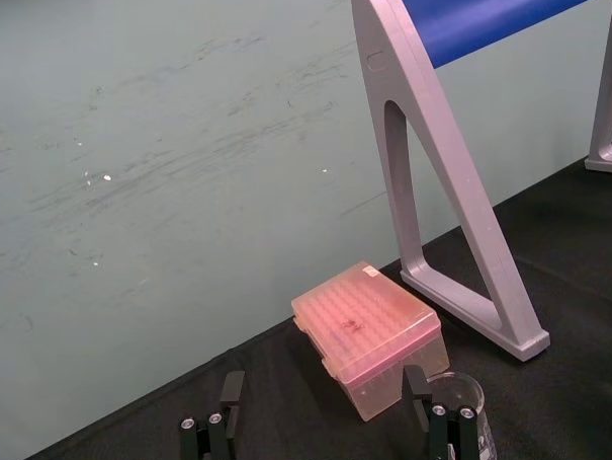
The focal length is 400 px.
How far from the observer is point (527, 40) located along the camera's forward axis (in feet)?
2.42

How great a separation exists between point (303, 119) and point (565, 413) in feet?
1.83

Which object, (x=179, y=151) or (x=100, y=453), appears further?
(x=179, y=151)

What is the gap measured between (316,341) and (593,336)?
0.19 metres

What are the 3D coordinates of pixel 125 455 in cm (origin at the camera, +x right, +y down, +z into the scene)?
(-15.8, 19.8, 35.1)

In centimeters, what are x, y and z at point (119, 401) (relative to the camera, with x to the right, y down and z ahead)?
(-34.1, 31.4, 73.2)

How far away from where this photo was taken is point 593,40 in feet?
2.54

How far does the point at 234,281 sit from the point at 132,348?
213 millimetres

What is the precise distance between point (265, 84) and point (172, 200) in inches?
9.39

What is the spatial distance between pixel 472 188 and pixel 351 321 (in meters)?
0.13

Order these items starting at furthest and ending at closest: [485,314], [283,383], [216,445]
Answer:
[283,383], [485,314], [216,445]

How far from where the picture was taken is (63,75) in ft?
1.85

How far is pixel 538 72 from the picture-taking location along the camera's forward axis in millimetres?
767

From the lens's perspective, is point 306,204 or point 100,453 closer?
point 100,453

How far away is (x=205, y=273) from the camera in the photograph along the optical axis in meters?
0.70

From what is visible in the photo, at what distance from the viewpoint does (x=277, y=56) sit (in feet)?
2.09

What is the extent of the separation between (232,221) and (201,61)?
0.26 meters

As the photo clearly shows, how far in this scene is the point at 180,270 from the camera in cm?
69.0

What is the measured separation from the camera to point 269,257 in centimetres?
72.7

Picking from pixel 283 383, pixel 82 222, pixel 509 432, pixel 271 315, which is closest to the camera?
pixel 509 432

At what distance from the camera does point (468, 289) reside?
34.3 cm

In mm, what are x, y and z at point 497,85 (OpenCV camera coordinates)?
(363, -274, 753)

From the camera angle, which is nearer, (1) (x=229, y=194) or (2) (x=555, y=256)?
(2) (x=555, y=256)
